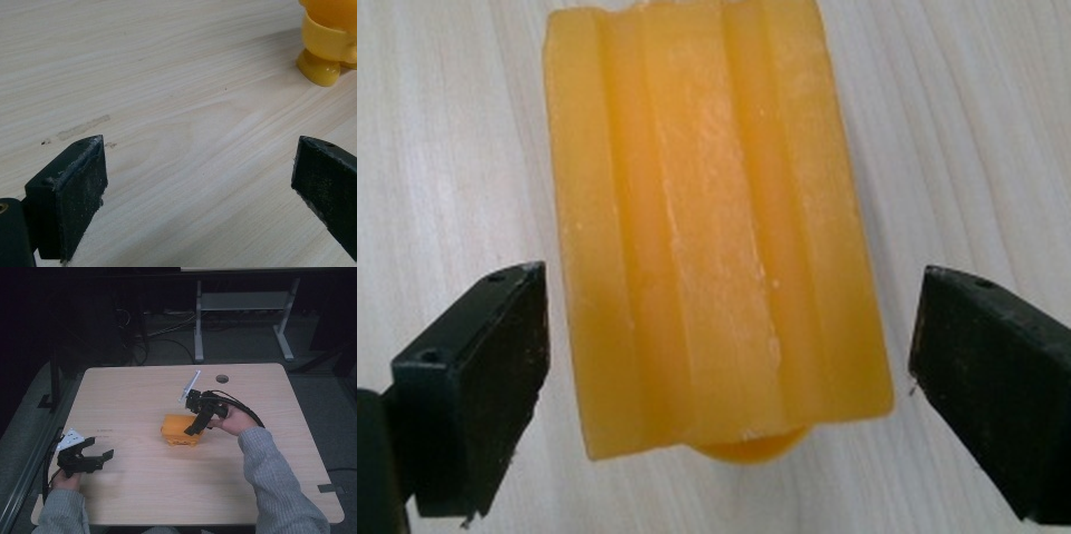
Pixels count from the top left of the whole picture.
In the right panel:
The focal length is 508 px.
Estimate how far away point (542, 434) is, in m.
0.190
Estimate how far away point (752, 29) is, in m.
0.122
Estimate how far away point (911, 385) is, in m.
0.193
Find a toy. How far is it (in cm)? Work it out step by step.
Location: (713, 208)
Edges: (559, 247), (859, 213)
Apparent span = √((859 - 559)² + (247 - 213)²) = 302 px
Real span ≈ 6.8 cm
Distance = focal length × real span / apparent span = 508 × 6.8 / 302 = 11.4 cm
